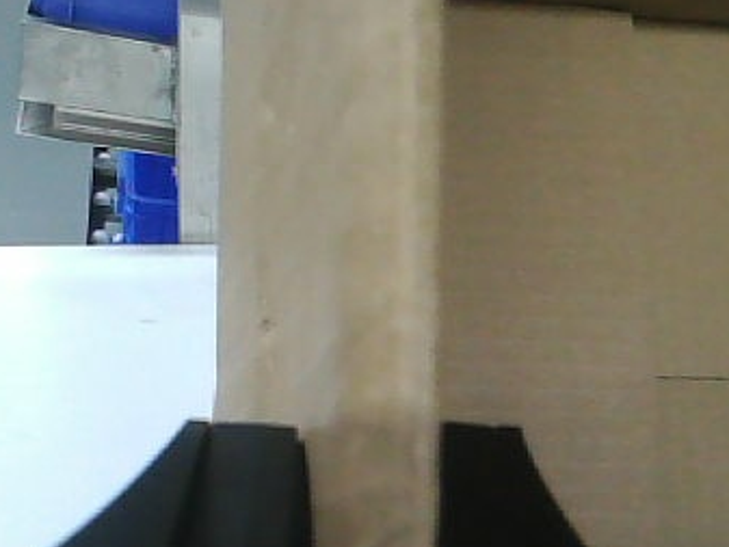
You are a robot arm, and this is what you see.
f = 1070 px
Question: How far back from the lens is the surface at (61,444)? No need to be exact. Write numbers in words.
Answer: seventy-one centimetres

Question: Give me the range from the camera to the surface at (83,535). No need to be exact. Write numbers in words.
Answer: nine centimetres

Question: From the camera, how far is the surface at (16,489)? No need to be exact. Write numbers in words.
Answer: sixty-seven centimetres

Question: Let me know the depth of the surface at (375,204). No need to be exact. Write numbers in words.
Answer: nine centimetres

